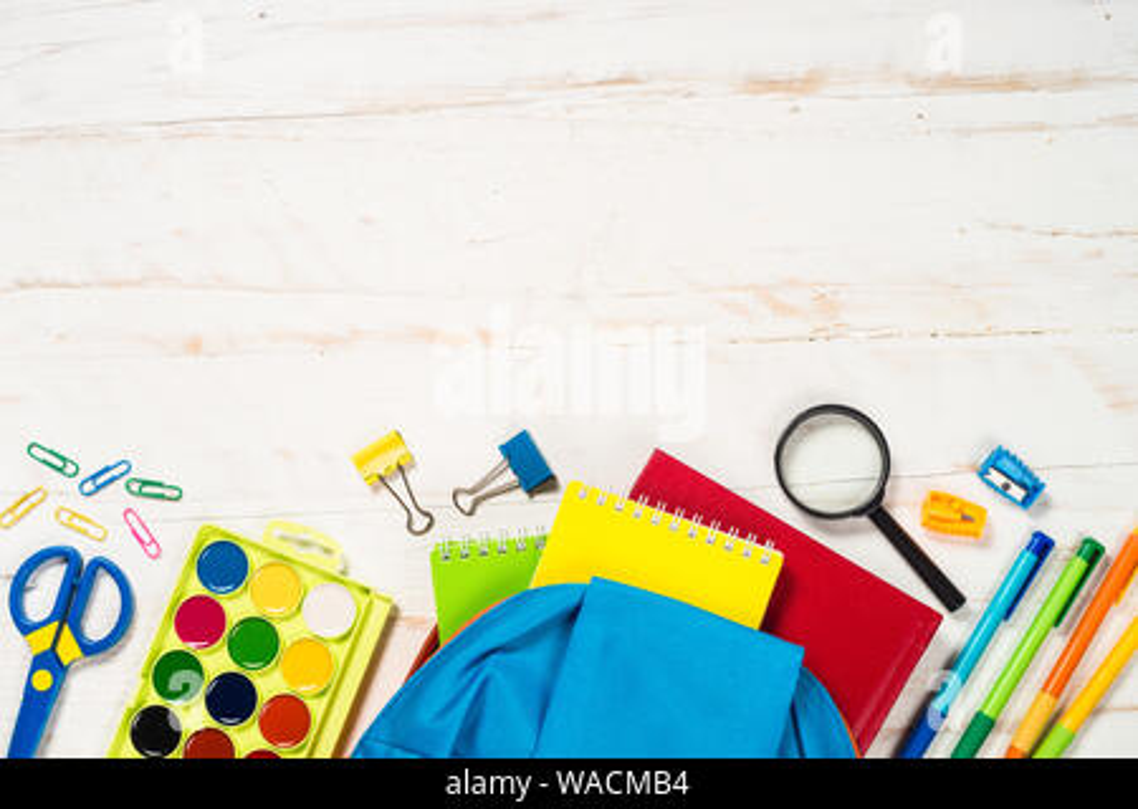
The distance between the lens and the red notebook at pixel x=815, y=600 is 28.3 inches.
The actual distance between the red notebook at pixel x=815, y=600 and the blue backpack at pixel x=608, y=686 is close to 4.2 inches.
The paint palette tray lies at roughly 28.8 inches from the camera.
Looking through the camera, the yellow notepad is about 28.1 inches away.
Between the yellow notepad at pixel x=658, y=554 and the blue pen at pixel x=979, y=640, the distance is 6.1 inches.
